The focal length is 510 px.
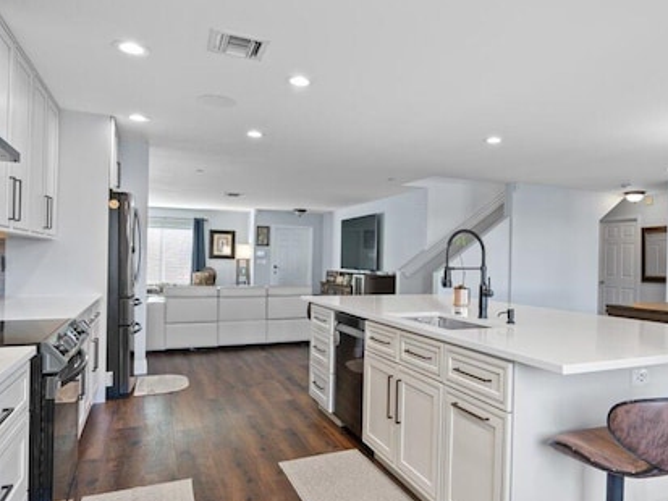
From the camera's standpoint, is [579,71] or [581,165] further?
[581,165]

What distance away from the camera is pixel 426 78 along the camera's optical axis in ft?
10.1

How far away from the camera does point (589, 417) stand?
1.91m

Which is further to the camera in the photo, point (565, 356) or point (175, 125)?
point (175, 125)

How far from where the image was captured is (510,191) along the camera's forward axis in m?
7.06

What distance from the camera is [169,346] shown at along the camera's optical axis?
657 centimetres

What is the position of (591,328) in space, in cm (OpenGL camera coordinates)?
(129, -39, -239)

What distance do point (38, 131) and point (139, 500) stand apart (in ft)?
7.70

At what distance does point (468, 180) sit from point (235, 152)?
3.18m

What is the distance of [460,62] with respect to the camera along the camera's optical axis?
2803mm

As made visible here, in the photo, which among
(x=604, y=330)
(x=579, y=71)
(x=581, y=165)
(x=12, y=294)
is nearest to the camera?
(x=604, y=330)

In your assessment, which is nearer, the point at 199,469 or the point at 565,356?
the point at 565,356

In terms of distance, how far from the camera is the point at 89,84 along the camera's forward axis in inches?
140

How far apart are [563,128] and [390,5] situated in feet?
7.96

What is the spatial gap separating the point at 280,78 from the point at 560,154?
315 centimetres

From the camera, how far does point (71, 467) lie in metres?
2.37

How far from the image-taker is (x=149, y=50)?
2.93 meters

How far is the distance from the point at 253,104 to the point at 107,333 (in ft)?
7.38

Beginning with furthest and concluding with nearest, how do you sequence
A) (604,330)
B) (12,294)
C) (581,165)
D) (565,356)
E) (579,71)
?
(581,165)
(12,294)
(579,71)
(604,330)
(565,356)

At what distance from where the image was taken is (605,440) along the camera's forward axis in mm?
1716

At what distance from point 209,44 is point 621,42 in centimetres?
210

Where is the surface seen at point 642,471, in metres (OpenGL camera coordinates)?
(0.99, -0.71, -1.51)

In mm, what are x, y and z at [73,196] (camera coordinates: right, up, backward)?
(-1972, 412, -4268)
